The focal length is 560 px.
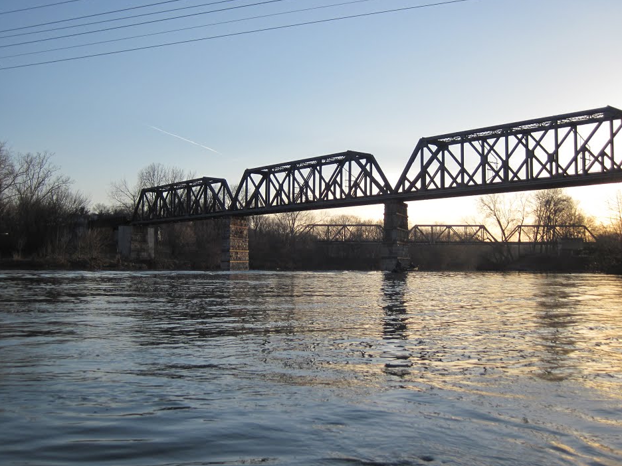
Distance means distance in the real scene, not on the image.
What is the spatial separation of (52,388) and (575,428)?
12.5 ft

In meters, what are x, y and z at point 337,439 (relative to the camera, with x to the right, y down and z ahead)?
(0.15, 1.22, 3.32)

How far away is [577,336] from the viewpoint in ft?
27.2

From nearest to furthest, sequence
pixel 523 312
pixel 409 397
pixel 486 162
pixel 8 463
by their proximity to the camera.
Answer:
pixel 8 463 → pixel 409 397 → pixel 523 312 → pixel 486 162

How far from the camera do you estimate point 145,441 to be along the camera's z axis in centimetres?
322

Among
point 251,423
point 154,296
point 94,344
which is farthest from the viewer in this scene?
point 154,296

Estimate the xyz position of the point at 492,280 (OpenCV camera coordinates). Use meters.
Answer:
(11.59, 3.05, 36.21)

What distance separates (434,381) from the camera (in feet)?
16.2

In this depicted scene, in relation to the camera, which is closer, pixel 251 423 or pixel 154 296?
pixel 251 423

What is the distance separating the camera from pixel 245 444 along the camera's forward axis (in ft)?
10.6

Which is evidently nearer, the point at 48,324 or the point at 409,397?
the point at 409,397

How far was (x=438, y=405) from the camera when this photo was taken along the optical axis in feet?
13.5

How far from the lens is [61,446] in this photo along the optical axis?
3107 mm

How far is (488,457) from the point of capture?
10.1 ft

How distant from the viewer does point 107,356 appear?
6.02 m

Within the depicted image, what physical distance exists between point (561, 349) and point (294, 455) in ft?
16.3

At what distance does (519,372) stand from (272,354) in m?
2.62

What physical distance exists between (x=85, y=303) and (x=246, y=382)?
10567mm

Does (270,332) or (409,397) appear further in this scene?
(270,332)

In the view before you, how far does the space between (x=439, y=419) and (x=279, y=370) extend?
6.57ft

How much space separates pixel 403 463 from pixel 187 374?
273 cm

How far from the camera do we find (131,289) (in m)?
21.3

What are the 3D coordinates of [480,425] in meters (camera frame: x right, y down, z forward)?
(1.09, 1.24, 3.65)
